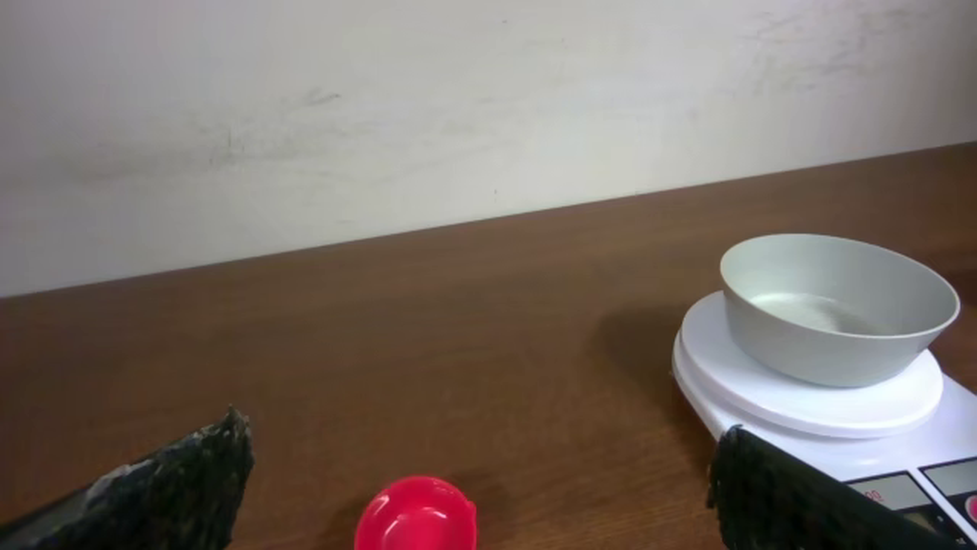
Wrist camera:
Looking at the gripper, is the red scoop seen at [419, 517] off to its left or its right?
left
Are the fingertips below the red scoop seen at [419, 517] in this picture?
no
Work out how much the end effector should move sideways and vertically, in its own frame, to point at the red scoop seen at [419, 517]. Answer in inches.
1.4 in to the left, then 6.1 in down
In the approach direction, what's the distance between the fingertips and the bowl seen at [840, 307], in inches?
8.6 in
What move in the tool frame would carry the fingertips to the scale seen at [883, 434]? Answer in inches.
8.4 in to the right, then 4.8 in down, then 5.1 in forward
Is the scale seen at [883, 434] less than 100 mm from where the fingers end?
no
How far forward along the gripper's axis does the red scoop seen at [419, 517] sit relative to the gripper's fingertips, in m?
0.106 m
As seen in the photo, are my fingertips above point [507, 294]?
no
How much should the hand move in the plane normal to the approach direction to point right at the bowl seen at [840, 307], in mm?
238 mm to the right, then 94 mm down
